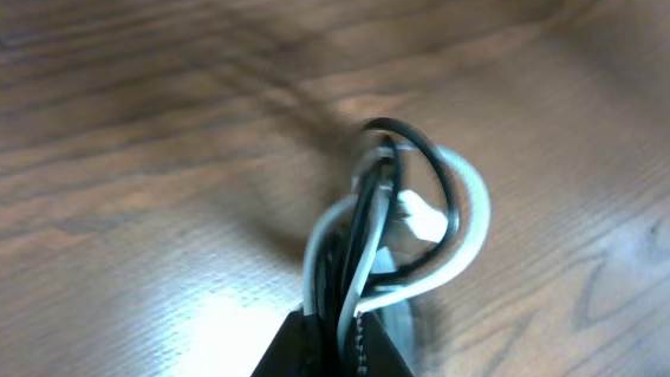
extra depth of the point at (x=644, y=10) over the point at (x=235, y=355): 106mm
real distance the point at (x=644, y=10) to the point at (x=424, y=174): 247mm
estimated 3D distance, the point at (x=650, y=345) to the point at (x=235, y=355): 360mm
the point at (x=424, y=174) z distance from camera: 246mm
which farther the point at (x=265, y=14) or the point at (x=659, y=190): the point at (x=659, y=190)
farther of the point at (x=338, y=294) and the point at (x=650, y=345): the point at (x=650, y=345)
